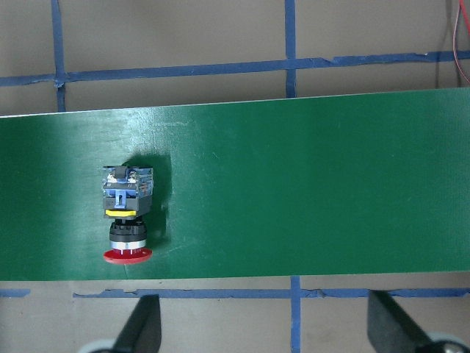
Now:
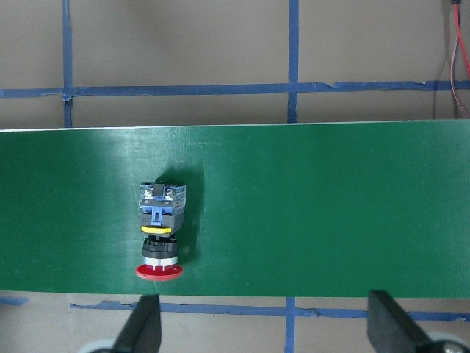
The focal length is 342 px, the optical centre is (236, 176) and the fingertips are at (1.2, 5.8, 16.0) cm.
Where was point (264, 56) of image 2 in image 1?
[260, 32]
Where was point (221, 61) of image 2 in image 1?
[215, 39]
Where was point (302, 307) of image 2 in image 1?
[307, 288]
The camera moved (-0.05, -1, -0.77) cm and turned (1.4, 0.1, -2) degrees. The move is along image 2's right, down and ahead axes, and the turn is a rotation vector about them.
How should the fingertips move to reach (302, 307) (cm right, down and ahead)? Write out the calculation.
Match in image 1: (307, 288)
Lens distortion: small
Corrected for the turn = (307, 288) rotated by (-1.4, -0.1, 2) degrees = (303, 300)
Shift in y = 300 − 307 = -7 px, too small to triangulate
Depth by eye ≈ 37.1 cm
Right of the camera = (x − centre x) × depth ÷ focal length = (302 − 236) × 37.1 ÷ 342 = 7.2 cm
Down from the camera = (y − centre y) × depth ÷ focal length = (307 − 176) × 37.1 ÷ 342 = 14.2 cm
Offset = (right, down, depth) − fingertips = (7.2, 14.2, 37.1) − (1.2, 5.8, 16.0) = (6.0, 8.4, 21.1) cm
Is that point where the fingertips would close? no
